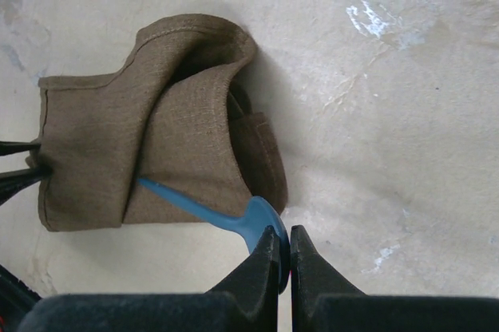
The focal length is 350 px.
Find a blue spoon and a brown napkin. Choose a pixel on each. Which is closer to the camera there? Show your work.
Blue spoon: at (248, 225), depth ≈ 17.5 cm
Brown napkin: at (154, 121), depth ≈ 21.8 cm
Comparison: 17.5 < 21.8
Answer: blue spoon
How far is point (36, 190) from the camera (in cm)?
35.9
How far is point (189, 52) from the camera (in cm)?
20.3
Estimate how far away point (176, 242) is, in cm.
28.4
